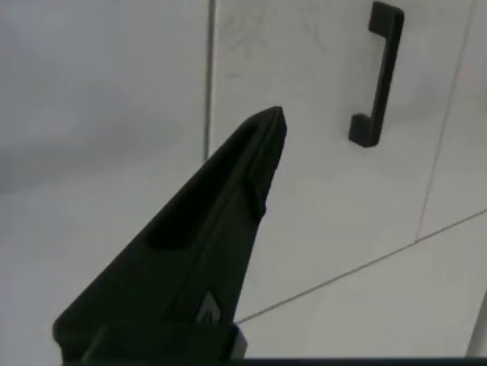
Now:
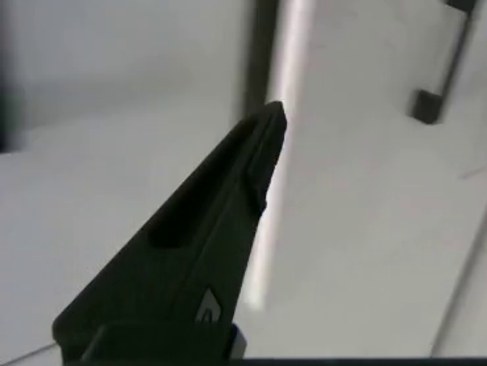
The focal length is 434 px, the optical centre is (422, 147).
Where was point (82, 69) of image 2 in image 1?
out of view
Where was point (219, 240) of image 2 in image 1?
on the gripper
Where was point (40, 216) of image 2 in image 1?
out of view
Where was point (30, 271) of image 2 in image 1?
out of view
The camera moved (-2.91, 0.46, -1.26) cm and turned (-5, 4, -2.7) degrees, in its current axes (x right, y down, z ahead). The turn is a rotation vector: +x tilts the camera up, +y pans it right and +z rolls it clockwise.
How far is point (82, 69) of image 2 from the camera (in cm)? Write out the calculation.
Same point in image 1: out of view, so can't triangulate
Depth by eye ~ 18.0 cm
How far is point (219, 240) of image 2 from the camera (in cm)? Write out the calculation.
Same point in image 1: it moves with the camera, so can't triangulate
Depth by eye ~ 8.6 cm
